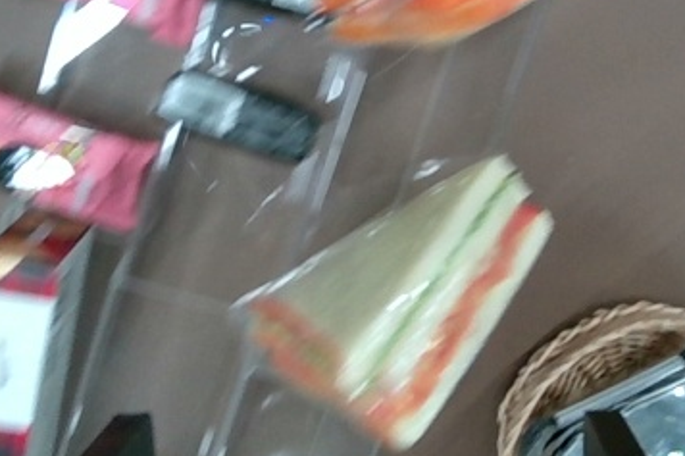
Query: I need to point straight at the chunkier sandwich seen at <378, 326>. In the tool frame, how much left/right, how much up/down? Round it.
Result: The gripper should go 1cm to the left and 2cm down.
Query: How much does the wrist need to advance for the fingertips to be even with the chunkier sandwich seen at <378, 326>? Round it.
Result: 11cm more.
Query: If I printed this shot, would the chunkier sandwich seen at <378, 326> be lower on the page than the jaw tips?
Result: No.
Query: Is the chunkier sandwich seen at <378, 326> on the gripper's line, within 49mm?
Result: yes
